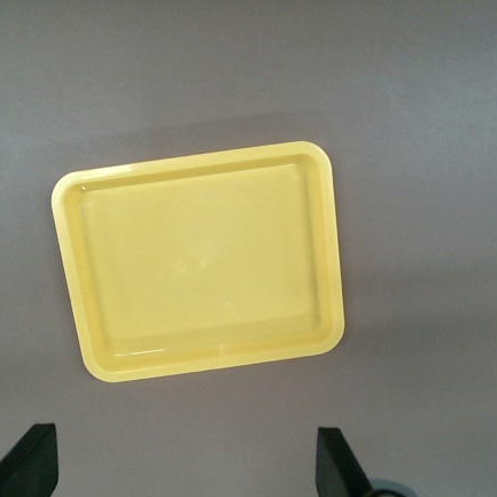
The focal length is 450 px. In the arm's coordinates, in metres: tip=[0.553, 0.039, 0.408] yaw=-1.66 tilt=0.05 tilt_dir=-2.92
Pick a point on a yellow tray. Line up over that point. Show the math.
Yellow tray: pixel (201, 262)
Going straight down, the gripper lands at: (204, 271)
Offset right in the picture ≈ -0.004 m
Offset up in the picture ≈ 0.012 m
Picture right, in the arm's axes = (cos(yaw), sin(yaw)) = (cos(-1.66), sin(-1.66)) = (-0.089, -0.996)
Picture up, in the arm's axes = (-sin(yaw), cos(yaw)) = (0.996, -0.089)
Move = offset right · picture right + offset up · picture up = -0.004 · (-0.089, -0.996) + 0.012 · (0.996, -0.089) = (0.012, 0.003) m
Goal = tip + move = (0.553, 0.039) + (0.012, 0.003) = (0.565, 0.042) m
Length of the move = √(0.012² + 0.003²) = 0.012 m
Lined up before moving (within 0.02 m)? 0.012 < 0.02, so yes
